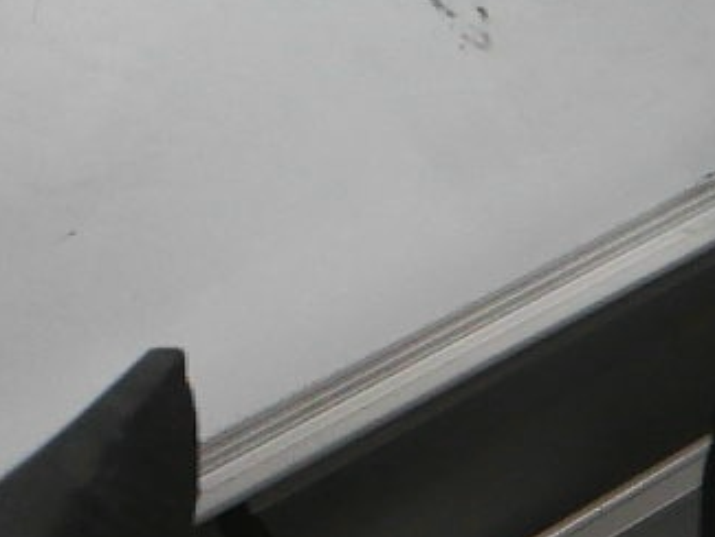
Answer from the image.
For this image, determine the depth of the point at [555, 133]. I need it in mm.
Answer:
299 mm
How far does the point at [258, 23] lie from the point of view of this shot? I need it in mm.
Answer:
266 mm
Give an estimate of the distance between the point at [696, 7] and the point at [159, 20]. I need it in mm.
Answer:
150 mm
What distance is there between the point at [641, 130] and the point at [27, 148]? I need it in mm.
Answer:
165 mm
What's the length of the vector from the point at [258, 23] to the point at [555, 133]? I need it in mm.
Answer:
89 mm
